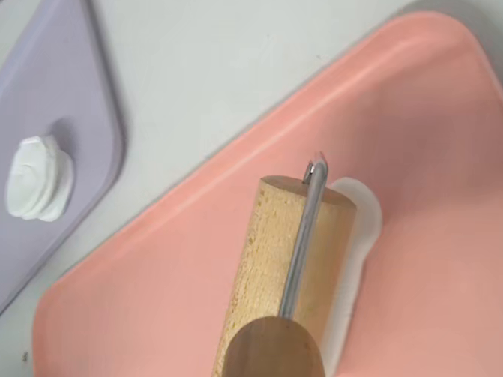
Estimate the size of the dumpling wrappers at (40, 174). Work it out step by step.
True span ≈ 6.6 cm
Edge pixels: (37, 219), (43, 136)
Apparent span = √((43 - 37)² + (219 - 136)²) = 83 px
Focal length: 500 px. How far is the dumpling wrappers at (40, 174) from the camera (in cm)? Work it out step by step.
Distance = focal length · true span / apparent span = 500 · 6.6 / 83 = 39.8 cm
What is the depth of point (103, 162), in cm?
39.5
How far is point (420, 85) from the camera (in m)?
0.231
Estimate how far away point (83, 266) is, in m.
0.382
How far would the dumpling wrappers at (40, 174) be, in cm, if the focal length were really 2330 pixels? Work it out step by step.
Distance = focal length · true span / apparent span = 2330 · 6.6 / 83 = 185.3 cm
